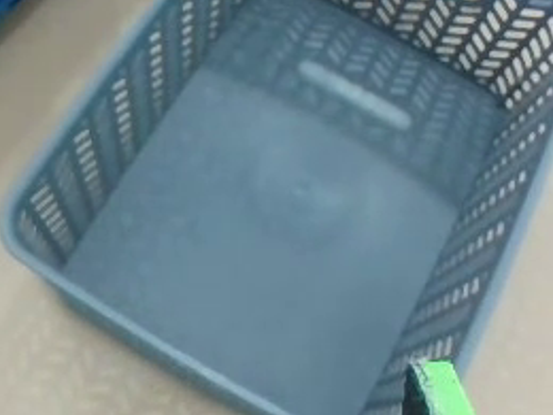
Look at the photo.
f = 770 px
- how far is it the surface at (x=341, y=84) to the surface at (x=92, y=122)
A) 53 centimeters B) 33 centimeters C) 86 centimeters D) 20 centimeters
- D
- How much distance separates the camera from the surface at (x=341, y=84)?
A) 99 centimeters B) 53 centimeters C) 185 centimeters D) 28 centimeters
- B
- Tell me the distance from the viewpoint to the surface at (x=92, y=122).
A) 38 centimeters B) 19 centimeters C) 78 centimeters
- A
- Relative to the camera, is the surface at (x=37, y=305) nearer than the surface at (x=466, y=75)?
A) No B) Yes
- B
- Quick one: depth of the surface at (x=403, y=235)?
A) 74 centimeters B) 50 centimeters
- B
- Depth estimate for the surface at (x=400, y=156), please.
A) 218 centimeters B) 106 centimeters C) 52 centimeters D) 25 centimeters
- C
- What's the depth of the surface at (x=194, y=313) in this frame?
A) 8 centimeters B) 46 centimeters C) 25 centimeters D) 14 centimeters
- B
